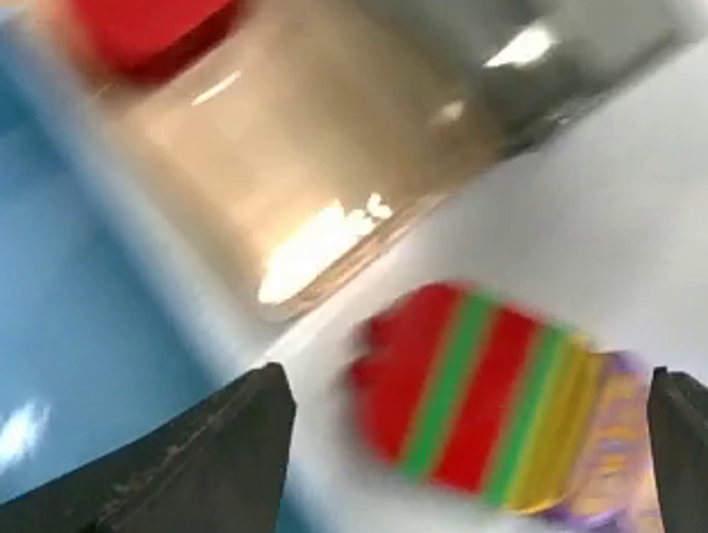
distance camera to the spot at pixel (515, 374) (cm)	28.9
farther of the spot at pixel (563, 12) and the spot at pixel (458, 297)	spot at pixel (563, 12)
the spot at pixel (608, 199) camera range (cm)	33.4
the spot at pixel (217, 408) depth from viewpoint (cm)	12.8
